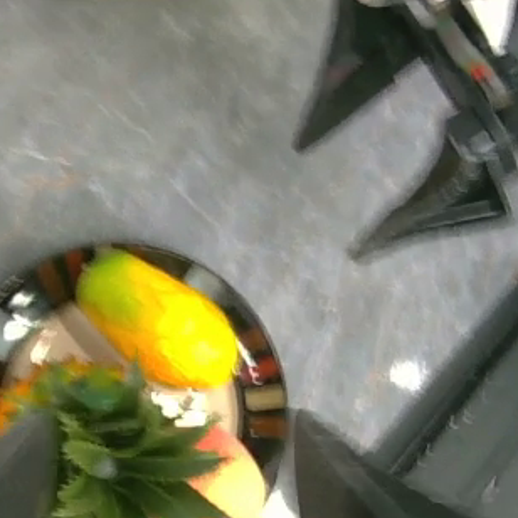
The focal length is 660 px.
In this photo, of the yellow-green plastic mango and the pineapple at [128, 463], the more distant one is the yellow-green plastic mango.
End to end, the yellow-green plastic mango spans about 11 cm.
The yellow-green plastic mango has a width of 6 cm.
